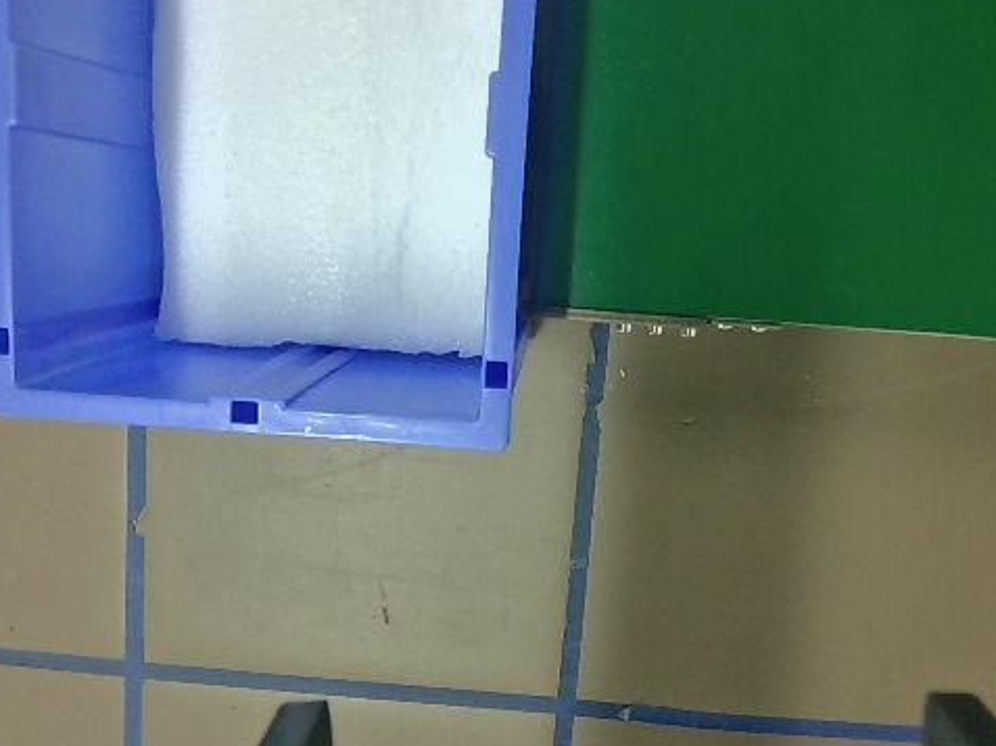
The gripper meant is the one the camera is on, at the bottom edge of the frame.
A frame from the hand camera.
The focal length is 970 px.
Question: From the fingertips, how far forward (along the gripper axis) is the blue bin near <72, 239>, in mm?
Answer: About 249 mm along the axis.

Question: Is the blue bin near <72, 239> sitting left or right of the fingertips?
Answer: Left, that's it.

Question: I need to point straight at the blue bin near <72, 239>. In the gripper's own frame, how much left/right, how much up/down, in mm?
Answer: It's 210 mm to the left and 85 mm up in the gripper's frame.

